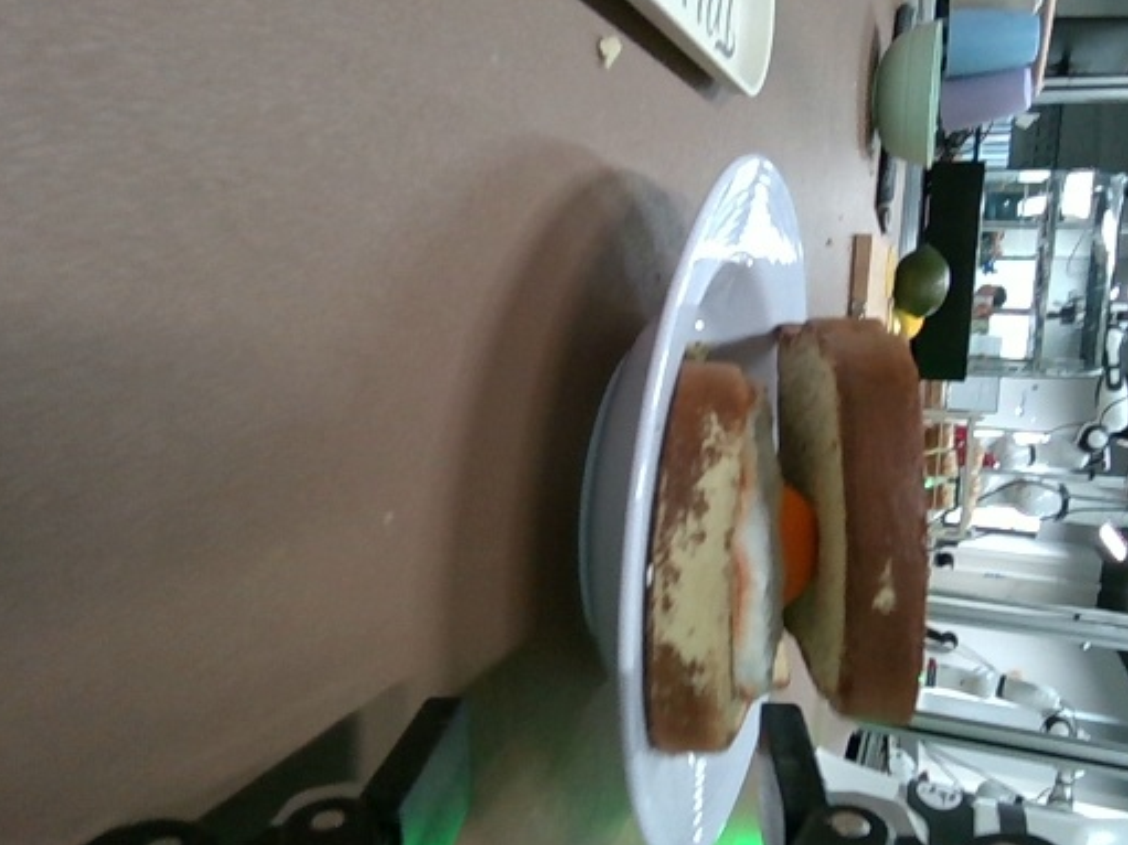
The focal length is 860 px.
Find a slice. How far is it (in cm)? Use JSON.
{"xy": [848, 382], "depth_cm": 20.6}
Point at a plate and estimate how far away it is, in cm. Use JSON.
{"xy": [740, 279], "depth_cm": 28.4}
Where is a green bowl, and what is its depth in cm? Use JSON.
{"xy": [908, 76], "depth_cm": 80.7}
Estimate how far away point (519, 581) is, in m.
0.207
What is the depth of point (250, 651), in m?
0.125
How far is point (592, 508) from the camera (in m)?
0.224
